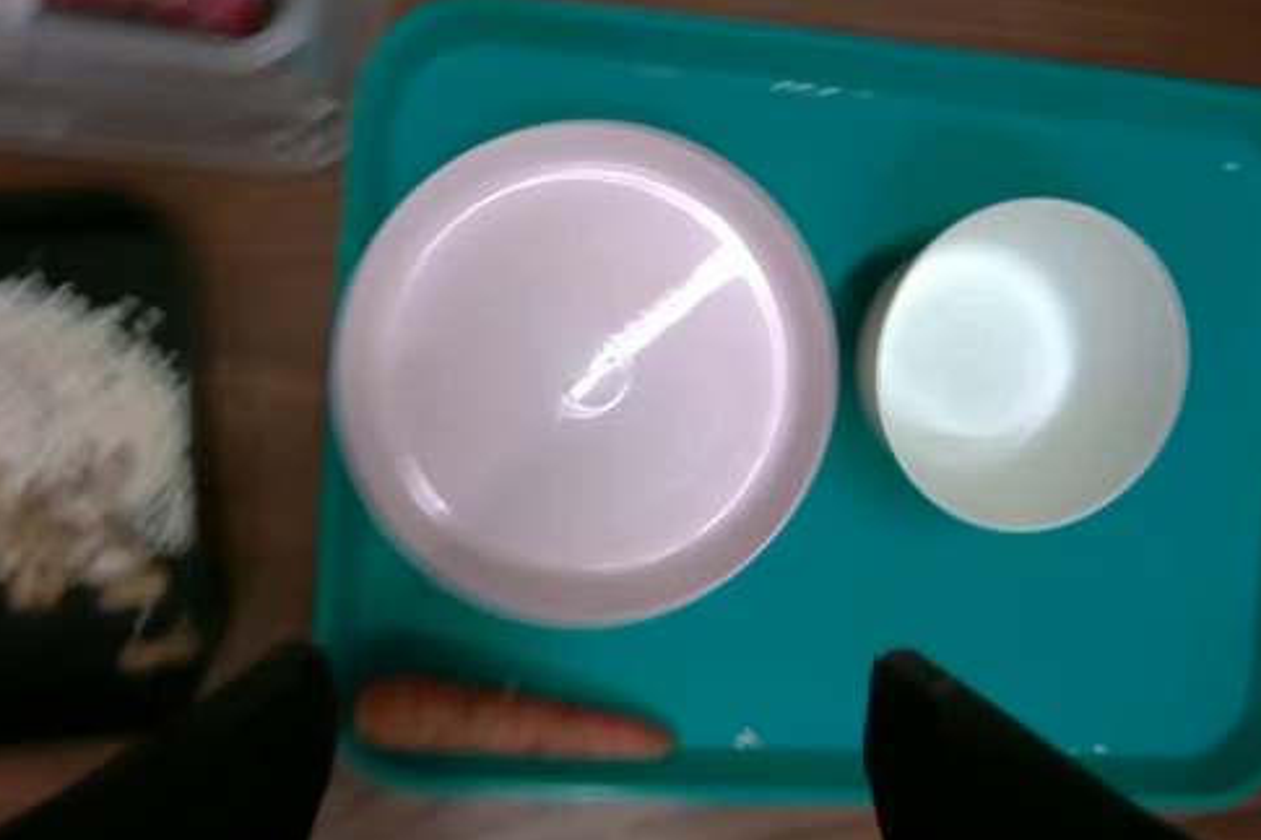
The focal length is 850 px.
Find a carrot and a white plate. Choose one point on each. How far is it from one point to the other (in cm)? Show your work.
Carrot: pixel (422, 716), depth ≈ 30.6 cm
White plate: pixel (583, 349), depth ≈ 33.3 cm
Gap in the image plane ≈ 14.6 cm
Depth gap = 33.3 - 30.6 = 2.7 cm
Total distance = √(gap in the image plane² + depth gap²) = √(14.6² + 2.7²) = 14.8 cm
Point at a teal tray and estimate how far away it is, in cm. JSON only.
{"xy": [1127, 622], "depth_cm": 36.4}
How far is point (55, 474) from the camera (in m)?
0.305
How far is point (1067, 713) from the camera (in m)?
0.362
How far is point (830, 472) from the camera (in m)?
0.348
